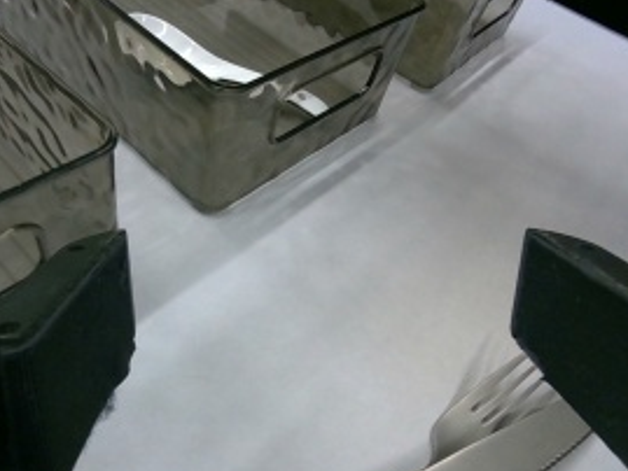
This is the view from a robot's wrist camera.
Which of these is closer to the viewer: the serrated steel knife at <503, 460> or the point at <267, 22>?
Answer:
The serrated steel knife at <503, 460> is nearer the lens.
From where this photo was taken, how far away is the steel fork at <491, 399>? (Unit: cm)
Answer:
Estimated at 22.4 cm.
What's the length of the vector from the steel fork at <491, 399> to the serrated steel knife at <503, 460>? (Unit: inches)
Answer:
About 1.3 in apart.
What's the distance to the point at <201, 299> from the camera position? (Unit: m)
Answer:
Depth: 0.220 m.
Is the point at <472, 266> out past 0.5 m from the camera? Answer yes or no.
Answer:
No
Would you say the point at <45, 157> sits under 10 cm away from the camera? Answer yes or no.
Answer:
No
